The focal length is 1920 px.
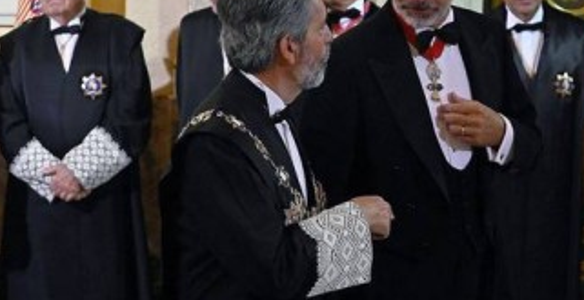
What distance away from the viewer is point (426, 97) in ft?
15.9

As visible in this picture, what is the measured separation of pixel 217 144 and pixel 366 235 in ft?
1.30

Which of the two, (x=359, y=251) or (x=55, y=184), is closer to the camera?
(x=359, y=251)

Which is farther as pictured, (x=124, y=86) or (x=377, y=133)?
(x=124, y=86)

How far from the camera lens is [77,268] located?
7.24 meters

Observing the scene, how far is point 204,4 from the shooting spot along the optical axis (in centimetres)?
794

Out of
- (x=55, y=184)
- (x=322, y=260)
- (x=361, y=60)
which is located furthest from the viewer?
(x=55, y=184)

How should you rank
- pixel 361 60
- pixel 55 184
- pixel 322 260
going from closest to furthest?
pixel 322 260
pixel 361 60
pixel 55 184

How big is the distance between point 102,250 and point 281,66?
321 centimetres

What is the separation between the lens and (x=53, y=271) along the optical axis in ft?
23.8

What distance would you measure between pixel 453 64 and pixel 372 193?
44cm

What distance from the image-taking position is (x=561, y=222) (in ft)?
24.1

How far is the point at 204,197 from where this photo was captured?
403 centimetres

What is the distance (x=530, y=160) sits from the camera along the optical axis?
195 inches

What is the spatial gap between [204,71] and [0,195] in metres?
1.22

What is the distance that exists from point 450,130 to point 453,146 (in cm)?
22

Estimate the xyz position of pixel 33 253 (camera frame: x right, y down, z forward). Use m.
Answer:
(-0.97, 0.39, 7.25)

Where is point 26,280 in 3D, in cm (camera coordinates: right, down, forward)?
(-100, 49, 728)

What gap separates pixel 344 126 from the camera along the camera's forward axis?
4.74 metres

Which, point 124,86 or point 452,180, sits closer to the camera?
point 452,180

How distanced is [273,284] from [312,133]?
80cm

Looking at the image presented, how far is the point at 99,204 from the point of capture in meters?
7.22

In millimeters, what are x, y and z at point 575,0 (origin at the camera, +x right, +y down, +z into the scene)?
(1265, -665, 8512)
